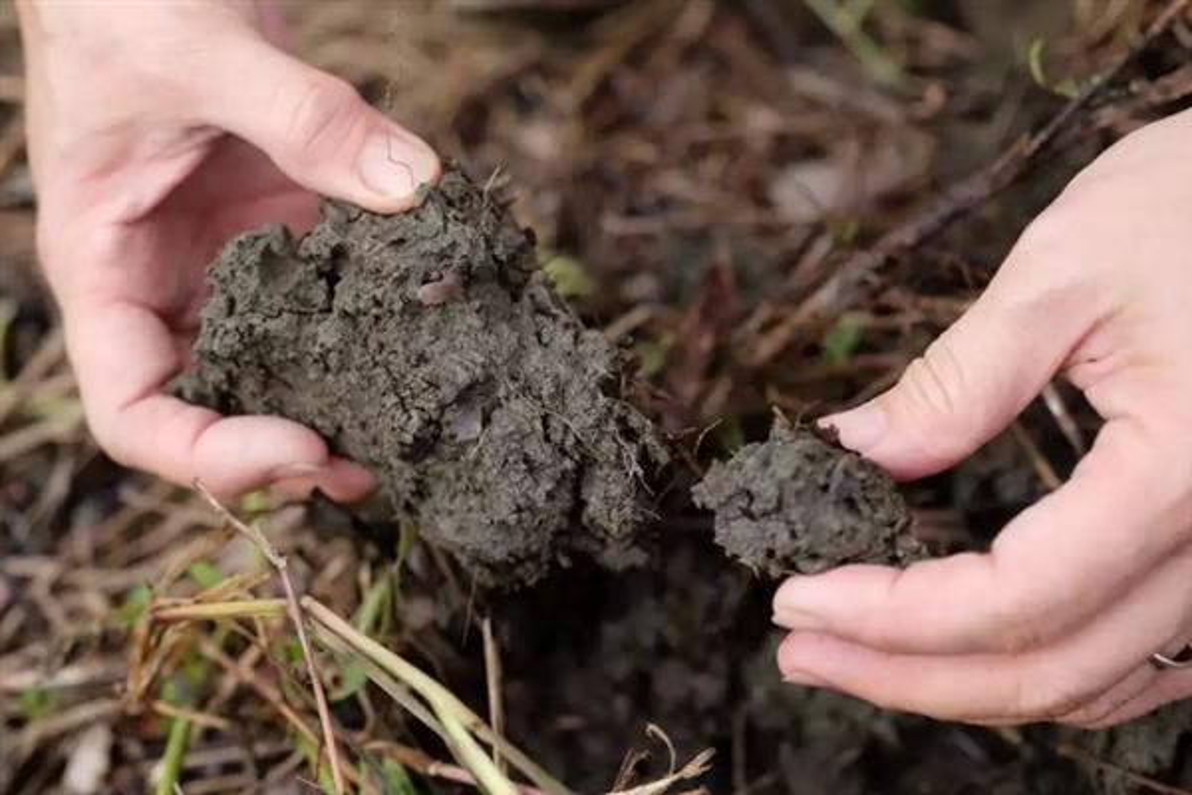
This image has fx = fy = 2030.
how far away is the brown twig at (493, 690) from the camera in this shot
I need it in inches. 17.8
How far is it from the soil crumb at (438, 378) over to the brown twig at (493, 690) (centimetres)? 8.1
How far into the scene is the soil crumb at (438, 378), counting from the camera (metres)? 0.410
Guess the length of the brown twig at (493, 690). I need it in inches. 1.4
